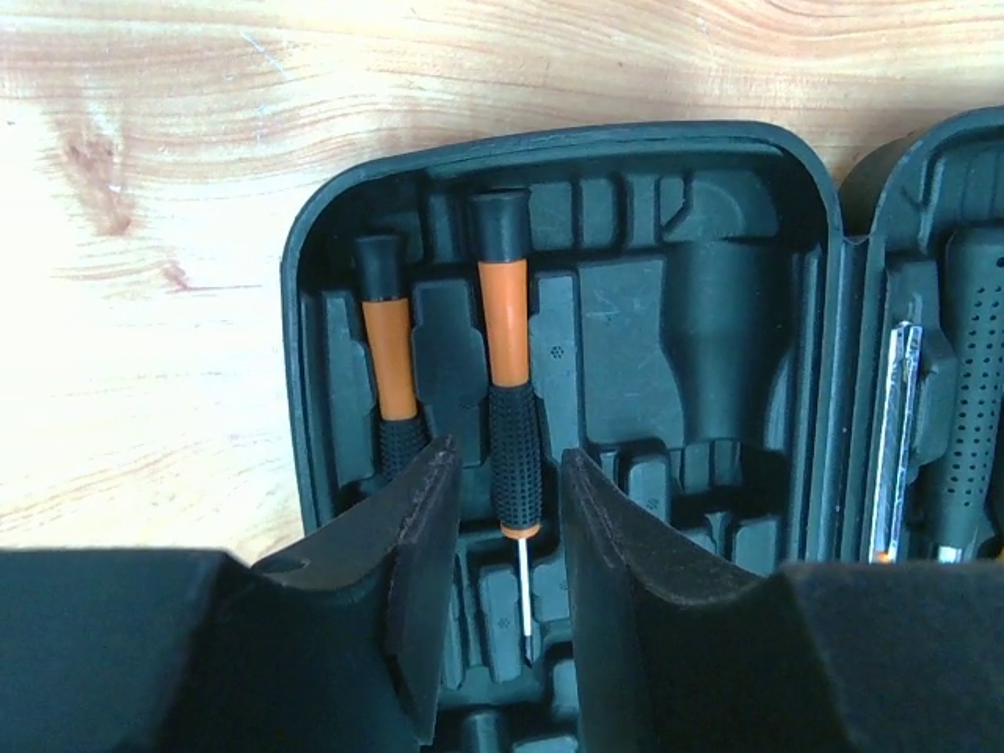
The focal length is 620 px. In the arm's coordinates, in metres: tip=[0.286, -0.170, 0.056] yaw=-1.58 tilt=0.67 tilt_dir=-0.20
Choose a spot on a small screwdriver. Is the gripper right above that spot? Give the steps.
Small screwdriver: pixel (499, 212)
Spot straight below the gripper: (500, 436)
Gap right in the image ≈ -0.003 m
Gap up in the image ≈ 0.058 m
Image right, in the arm's axes = (cos(yaw), sin(yaw)) = (cos(-1.58), sin(-1.58)) = (-0.009, -1.000)
Image up, in the arm's axes = (-sin(yaw), cos(yaw)) = (1.000, -0.009)
Move = gap right × image right + gap up × image up = -0.003 × (-0.009, -1.000) + 0.058 × (1.000, -0.009) = (0.058, 0.002) m
Goal = tip + move = (0.286, -0.170) + (0.058, 0.002) = (0.344, -0.168) m
Length of the move = √(0.058² + 0.002²) = 0.058 m
Lined up (within 0.02 m)? 0.058 ≥ 0.02, so no
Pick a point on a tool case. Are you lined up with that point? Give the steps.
Tool case: pixel (769, 345)
Spot straight below the gripper: (500, 436)
Gap right in the image ≈ 0.080 m
Gap up in the image ≈ 0.024 m
Image right, in the arm's axes = (cos(yaw), sin(yaw)) = (cos(-1.58), sin(-1.58)) = (-0.009, -1.000)
Image up, in the arm's axes = (-sin(yaw), cos(yaw)) = (1.000, -0.009)
Move = gap right × image right + gap up × image up = 0.080 × (-0.009, -1.000) + 0.024 × (1.000, -0.009) = (0.023, -0.080) m
Goal = tip + move = (0.286, -0.170) + (0.023, -0.080) = (0.309, -0.250) m
Length of the move = √(0.023² + (-0.080)²) = 0.083 m
Lined up (within 0.02 m)? 0.083 ≥ 0.02, so no
